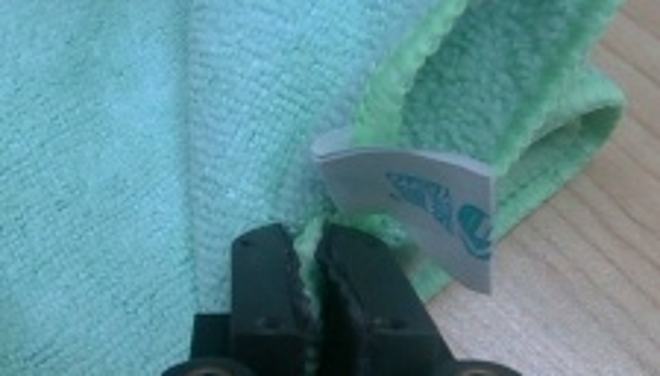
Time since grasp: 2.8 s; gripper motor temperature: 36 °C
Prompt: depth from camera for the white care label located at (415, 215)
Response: 0.085 metres

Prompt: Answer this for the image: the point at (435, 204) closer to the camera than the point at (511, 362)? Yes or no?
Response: yes

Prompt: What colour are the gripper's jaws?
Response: The gripper's jaws are black.

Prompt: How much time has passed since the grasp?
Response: It has been 2.8 seconds since the grasp.

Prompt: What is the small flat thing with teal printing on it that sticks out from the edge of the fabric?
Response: A white tag

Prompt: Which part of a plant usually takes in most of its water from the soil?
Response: The roots take in most of a plant's water from the soil.

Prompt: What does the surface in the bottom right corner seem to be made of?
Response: It seems to be made of light-coloured wood, or something with a wood-grain finish.

